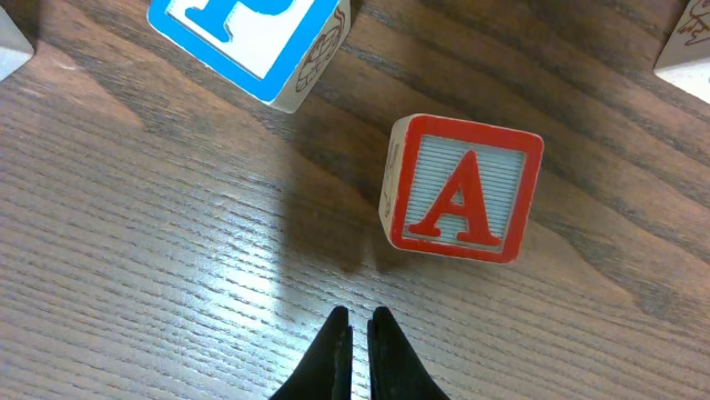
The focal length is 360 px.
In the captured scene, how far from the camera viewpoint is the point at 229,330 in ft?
0.375

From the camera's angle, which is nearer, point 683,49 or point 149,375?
point 683,49

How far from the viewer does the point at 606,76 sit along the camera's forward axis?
10.1 cm

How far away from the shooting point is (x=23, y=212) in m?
0.107

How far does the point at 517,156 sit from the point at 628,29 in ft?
0.201

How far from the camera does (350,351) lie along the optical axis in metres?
0.082

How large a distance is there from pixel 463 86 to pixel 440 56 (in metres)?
0.010

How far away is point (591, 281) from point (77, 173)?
16.0cm

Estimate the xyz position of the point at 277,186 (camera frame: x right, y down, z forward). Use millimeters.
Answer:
(-23, -4, 106)

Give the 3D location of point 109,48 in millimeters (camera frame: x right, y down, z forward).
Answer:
(-69, -42, 99)

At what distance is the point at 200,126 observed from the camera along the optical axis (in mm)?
103

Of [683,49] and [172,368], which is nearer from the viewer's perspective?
[683,49]

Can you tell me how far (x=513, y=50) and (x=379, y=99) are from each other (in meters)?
0.039

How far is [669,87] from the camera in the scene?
10.2 centimetres

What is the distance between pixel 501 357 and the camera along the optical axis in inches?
4.61

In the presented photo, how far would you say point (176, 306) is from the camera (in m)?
0.113
